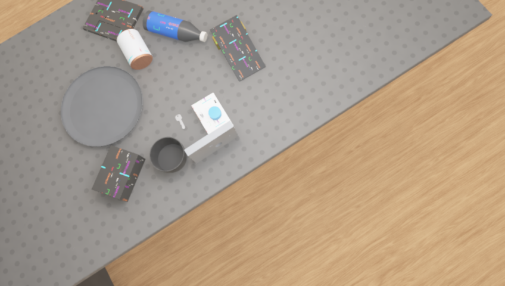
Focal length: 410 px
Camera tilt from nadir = 16 degrees
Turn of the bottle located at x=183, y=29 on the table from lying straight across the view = 20 degrees
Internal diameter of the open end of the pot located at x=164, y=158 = 3.8 inches
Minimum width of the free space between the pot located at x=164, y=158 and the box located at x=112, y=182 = 1.3 inches
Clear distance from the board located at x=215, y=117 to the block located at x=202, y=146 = 0.3 inches
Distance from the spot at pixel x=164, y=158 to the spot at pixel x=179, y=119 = 5.1 inches
